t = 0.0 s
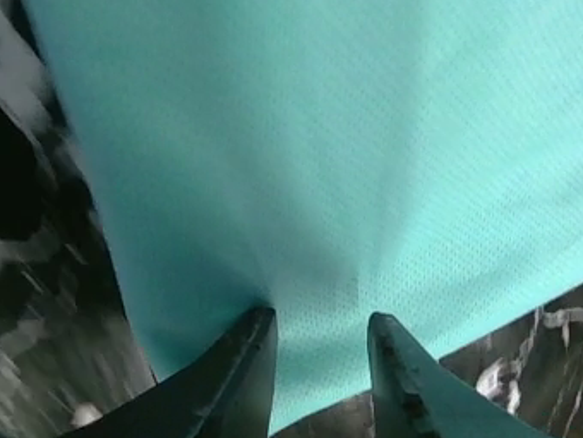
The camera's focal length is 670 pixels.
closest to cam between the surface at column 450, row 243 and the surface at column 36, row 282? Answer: Between the surface at column 450, row 243 and the surface at column 36, row 282, the one closer to the camera is the surface at column 36, row 282.
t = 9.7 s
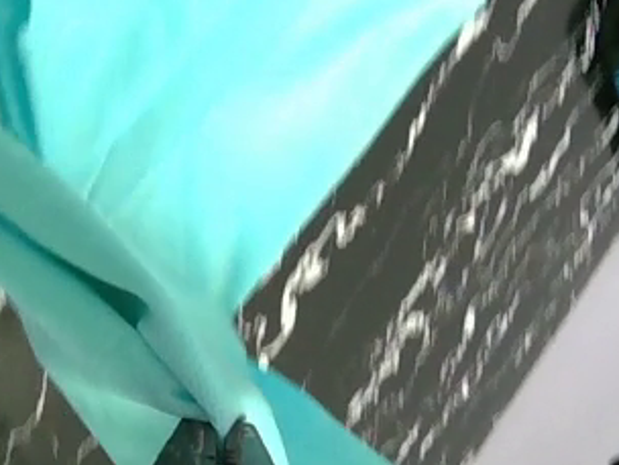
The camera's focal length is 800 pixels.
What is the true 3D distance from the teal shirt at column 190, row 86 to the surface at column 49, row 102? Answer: In the real scene, the teal shirt at column 190, row 86 and the surface at column 49, row 102 are separated by 6.3 centimetres, point to point.
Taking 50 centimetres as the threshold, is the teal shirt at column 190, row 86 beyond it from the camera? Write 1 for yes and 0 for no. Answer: 0
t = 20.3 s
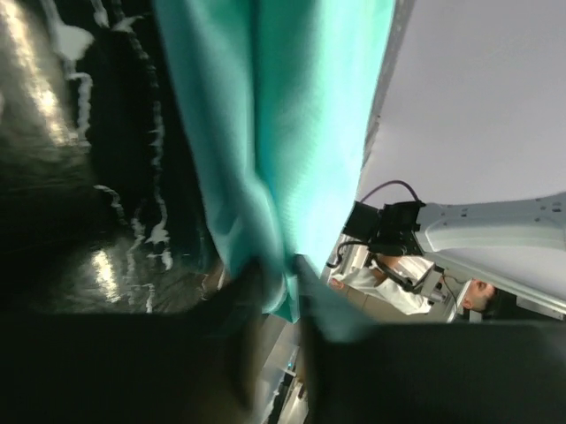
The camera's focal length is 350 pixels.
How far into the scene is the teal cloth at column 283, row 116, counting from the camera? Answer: The estimated depth of the teal cloth at column 283, row 116 from the camera is 11.7 centimetres.
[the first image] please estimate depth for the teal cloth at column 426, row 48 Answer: The teal cloth at column 426, row 48 lies at roughly 13.1 centimetres from the camera.
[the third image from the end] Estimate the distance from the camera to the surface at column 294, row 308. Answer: In camera coordinates, the surface at column 294, row 308 has a depth of 14.9 centimetres.
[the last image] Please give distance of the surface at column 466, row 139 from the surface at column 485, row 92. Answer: Taking depth into account, the surface at column 466, row 139 and the surface at column 485, row 92 are 10.2 centimetres apart.
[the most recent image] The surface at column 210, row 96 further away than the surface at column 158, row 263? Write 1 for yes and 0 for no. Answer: 0
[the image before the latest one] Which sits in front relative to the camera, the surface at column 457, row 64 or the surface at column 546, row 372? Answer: Between the surface at column 457, row 64 and the surface at column 546, row 372, the one closer to the camera is the surface at column 457, row 64.
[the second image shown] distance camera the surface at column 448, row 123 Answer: The z-distance from the camera to the surface at column 448, row 123 is 48.6 centimetres.
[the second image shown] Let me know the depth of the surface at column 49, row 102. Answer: Seen from the camera, the surface at column 49, row 102 lies at a depth of 27.2 centimetres.
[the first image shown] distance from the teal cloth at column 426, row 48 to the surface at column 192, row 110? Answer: A string stretched from the teal cloth at column 426, row 48 to the surface at column 192, row 110 would measure 4.8 centimetres.
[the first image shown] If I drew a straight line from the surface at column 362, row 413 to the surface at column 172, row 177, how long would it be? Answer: The distance separating the surface at column 362, row 413 and the surface at column 172, row 177 is roughly 10.7 centimetres.
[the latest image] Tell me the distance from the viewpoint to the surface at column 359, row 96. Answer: Relative to the camera, the surface at column 359, row 96 sits at a depth of 17.9 centimetres.
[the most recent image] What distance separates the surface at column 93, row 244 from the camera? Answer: The z-distance from the camera to the surface at column 93, row 244 is 9.8 centimetres.
